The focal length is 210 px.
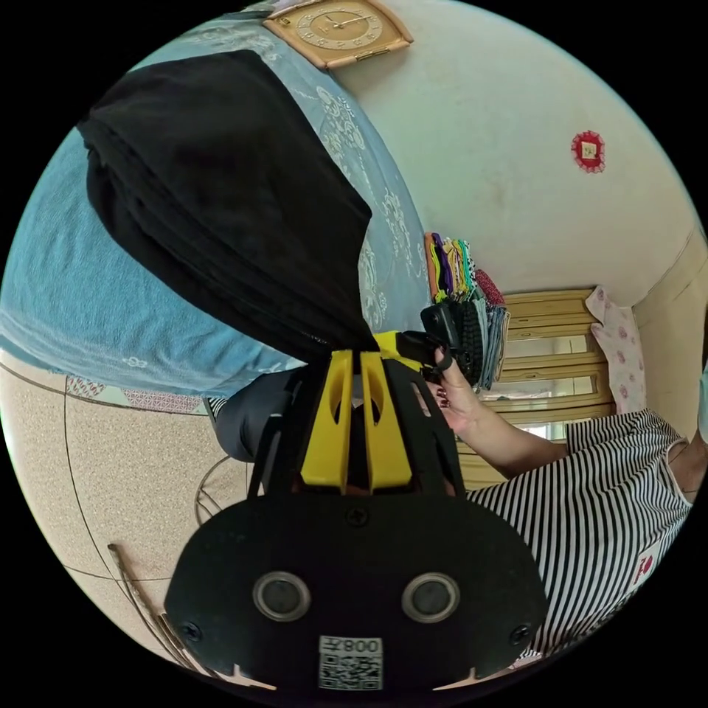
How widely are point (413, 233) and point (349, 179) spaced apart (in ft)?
1.490

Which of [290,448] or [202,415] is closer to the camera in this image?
[290,448]

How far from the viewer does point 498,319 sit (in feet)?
2.122

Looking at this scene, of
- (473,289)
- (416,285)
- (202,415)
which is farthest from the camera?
(473,289)

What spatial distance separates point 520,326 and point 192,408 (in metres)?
1.833

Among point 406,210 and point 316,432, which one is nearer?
point 316,432

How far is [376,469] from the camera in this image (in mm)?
64

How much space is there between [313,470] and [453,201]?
107.8 centimetres

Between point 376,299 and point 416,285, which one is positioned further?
point 416,285

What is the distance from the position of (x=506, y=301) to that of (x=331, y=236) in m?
1.622

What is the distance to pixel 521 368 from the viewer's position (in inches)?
46.82

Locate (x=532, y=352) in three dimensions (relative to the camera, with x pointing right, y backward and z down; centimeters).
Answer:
(122.6, -115.4, -4.5)

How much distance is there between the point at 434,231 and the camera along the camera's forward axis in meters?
0.906

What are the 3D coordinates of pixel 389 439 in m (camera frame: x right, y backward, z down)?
(0.012, -0.073, 0.030)

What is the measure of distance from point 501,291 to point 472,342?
1.037m

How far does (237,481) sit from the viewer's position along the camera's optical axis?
1.716ft

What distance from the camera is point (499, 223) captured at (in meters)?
0.760

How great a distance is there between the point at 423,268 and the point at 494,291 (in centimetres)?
59.3

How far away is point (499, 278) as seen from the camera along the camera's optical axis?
1.182m

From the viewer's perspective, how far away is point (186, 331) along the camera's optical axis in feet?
0.316

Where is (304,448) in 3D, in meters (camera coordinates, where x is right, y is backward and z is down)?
(-0.020, -0.070, 0.032)

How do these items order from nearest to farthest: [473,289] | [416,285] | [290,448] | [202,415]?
1. [290,448]
2. [202,415]
3. [416,285]
4. [473,289]

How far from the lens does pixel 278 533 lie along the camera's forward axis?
4.1 cm
